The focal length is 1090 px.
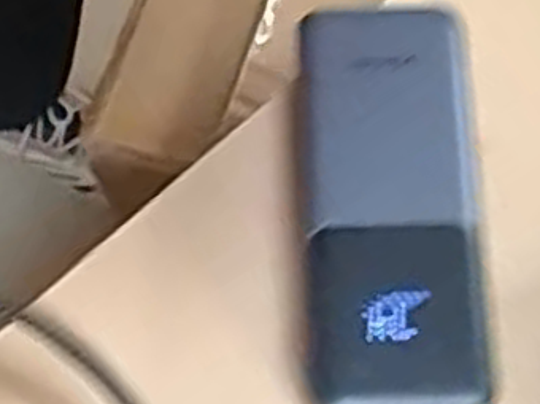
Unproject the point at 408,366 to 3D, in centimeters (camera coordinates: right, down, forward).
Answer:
(4.0, 4.7, 31.6)

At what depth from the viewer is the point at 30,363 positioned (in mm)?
360

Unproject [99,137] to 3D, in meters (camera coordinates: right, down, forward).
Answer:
(-0.121, -0.045, 0.772)

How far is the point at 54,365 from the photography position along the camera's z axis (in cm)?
35.6

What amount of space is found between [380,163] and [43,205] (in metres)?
0.917

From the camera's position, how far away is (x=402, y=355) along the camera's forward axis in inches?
12.43

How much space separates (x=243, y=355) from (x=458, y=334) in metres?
0.080

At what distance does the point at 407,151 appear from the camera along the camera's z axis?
1.104 ft

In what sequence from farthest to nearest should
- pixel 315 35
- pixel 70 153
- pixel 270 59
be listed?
pixel 70 153
pixel 270 59
pixel 315 35

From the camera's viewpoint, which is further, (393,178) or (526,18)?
(526,18)

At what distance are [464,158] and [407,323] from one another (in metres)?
0.056

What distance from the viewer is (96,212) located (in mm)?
1194

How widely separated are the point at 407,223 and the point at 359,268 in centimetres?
2.1

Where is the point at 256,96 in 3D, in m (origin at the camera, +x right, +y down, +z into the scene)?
(-0.008, -0.067, 0.687)

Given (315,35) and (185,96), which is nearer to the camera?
(315,35)

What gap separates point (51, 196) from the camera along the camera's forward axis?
3.967 ft

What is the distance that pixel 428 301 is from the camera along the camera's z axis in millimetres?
319

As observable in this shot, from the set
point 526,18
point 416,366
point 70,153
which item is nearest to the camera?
point 416,366

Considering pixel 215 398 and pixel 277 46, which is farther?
pixel 277 46

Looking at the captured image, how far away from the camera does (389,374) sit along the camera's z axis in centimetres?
31.6

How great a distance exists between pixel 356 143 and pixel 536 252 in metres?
0.097

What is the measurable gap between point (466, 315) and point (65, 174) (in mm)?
856

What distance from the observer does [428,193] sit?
0.332 m
